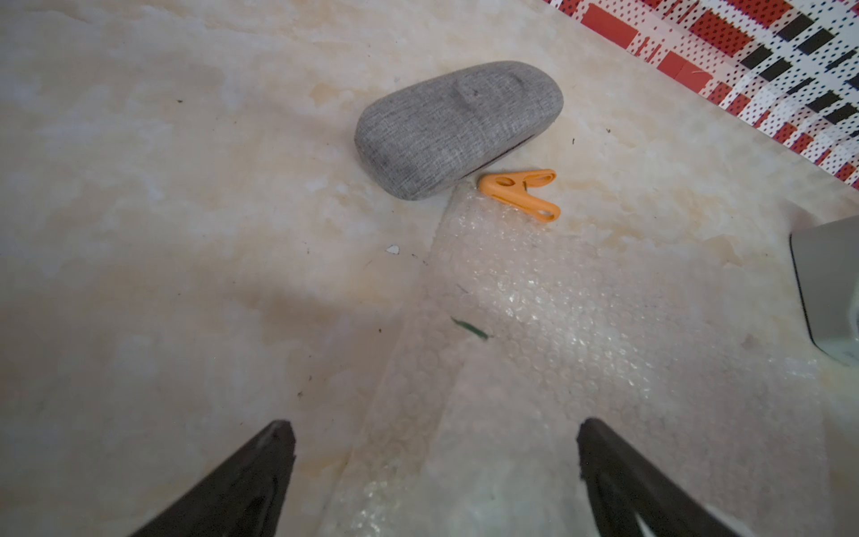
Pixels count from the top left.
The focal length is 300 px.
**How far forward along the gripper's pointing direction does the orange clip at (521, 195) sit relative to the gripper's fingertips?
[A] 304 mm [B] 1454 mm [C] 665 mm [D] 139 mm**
D

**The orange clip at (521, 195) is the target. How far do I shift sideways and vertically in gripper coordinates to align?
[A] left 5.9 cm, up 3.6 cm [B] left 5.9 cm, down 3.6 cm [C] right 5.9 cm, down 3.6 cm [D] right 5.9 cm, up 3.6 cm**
D

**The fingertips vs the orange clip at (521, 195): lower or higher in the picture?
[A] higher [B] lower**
B

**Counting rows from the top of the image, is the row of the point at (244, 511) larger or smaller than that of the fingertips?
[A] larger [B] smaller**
A

